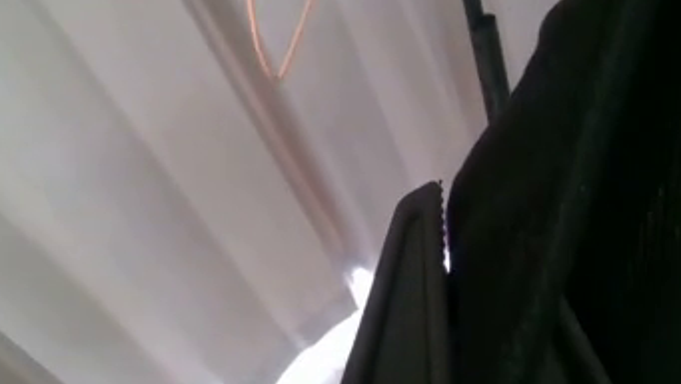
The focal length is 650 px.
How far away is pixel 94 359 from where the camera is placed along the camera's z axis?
1.132 m

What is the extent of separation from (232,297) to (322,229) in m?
0.206

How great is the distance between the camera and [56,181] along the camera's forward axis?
95.6cm

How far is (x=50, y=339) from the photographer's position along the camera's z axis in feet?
3.537

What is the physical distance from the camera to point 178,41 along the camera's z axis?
3.102 ft

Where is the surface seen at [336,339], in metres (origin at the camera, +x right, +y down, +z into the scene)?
(-0.007, 0.312, 1.364)

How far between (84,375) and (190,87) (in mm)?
540

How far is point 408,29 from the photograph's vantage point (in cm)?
110.6

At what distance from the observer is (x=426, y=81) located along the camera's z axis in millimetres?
1170

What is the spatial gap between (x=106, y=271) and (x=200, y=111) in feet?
0.987

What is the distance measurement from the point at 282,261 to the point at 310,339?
217mm

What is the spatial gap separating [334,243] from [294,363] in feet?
0.937

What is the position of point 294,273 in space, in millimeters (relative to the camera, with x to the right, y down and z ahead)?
(-86, 156, 1243)

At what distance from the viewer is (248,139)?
1.074 meters

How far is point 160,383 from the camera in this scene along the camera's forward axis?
1.215m

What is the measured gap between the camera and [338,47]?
1068mm

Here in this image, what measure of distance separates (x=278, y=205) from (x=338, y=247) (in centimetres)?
17.3

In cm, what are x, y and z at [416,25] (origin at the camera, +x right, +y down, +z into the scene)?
(13.0, -28.2, 110.8)
